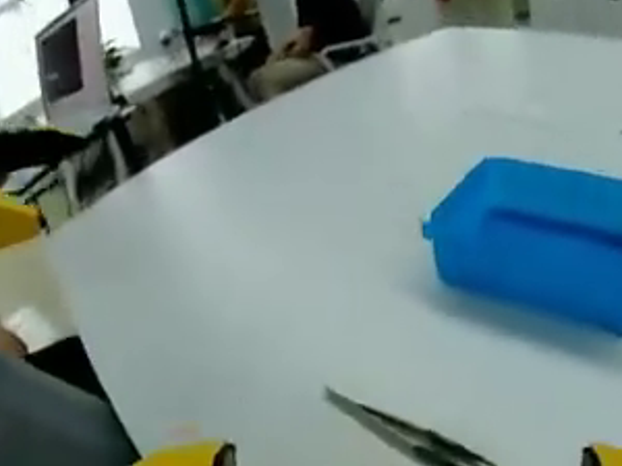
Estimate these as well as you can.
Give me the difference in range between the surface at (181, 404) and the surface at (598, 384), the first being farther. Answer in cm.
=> 9 centimetres
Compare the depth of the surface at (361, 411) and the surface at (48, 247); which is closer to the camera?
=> the surface at (361, 411)
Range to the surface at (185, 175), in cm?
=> 69 centimetres
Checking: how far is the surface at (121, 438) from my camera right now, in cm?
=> 31 centimetres
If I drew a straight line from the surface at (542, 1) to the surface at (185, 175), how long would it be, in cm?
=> 258 centimetres
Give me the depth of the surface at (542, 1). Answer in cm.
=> 218 centimetres
